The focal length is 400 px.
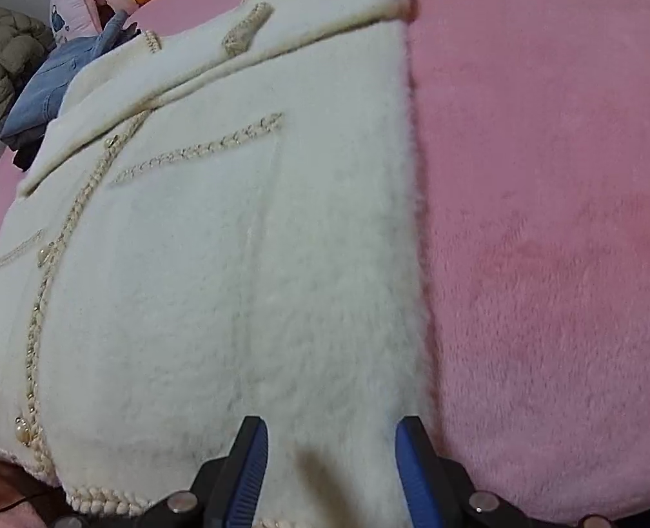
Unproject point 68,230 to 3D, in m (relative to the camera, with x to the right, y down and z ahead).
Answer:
(-0.198, -0.033, 0.260)

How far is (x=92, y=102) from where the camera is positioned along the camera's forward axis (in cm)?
46.1

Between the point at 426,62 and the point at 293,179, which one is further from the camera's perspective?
the point at 426,62

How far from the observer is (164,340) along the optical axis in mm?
163

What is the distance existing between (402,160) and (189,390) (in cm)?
12.9

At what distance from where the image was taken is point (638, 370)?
93 mm

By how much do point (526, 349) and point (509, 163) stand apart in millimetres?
78

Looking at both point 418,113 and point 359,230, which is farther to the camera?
point 418,113

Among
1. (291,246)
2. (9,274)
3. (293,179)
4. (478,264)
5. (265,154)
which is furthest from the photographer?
(9,274)

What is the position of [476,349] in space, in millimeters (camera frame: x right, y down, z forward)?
(49, 27, 119)

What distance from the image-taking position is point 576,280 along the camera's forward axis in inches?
4.42

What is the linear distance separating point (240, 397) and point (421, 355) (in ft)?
0.226

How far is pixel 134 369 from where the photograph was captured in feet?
0.539

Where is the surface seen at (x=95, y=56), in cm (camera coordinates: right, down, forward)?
(-40.0, -38.5, 54.4)

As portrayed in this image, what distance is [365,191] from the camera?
15.6cm

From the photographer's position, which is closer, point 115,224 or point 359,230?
point 359,230

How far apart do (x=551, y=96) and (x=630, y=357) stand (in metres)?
0.131

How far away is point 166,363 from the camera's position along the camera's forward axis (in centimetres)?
15.8

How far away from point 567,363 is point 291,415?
0.095 metres

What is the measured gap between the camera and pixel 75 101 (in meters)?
0.508

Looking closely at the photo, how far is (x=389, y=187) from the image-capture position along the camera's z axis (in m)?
0.151

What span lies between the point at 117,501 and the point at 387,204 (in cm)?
19.6

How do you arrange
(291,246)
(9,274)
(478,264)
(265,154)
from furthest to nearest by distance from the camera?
(9,274), (265,154), (291,246), (478,264)
